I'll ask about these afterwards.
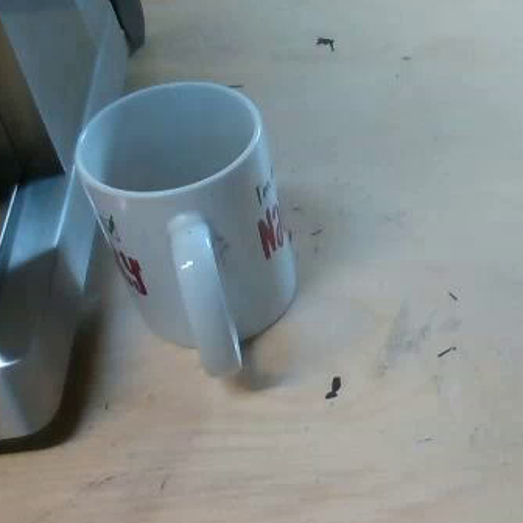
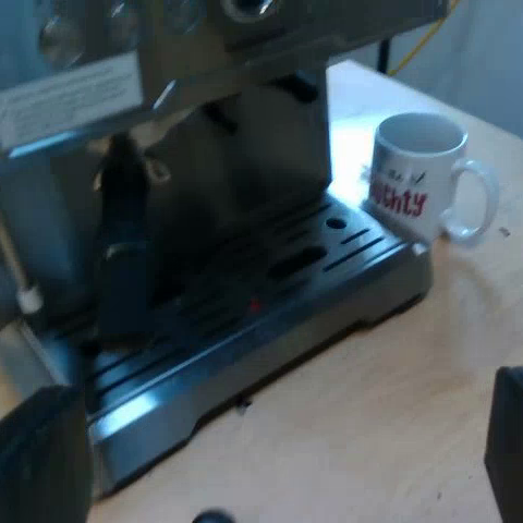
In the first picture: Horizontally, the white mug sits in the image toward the left.
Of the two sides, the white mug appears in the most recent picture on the right.
